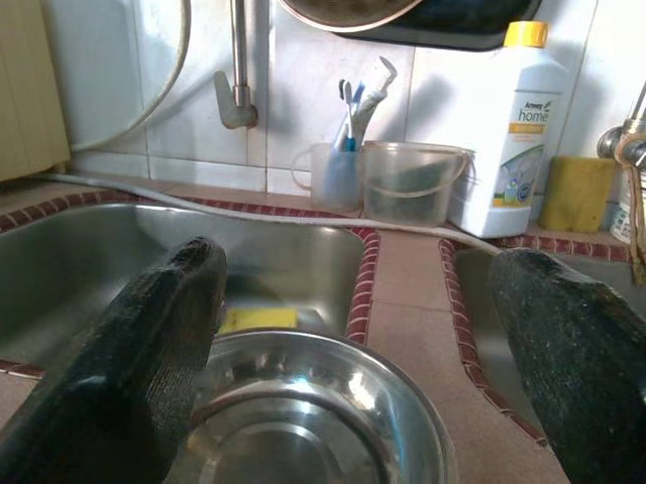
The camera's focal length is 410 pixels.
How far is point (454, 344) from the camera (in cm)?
28.1
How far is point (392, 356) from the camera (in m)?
0.265
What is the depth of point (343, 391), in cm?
21.3
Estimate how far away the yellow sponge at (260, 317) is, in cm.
52.4
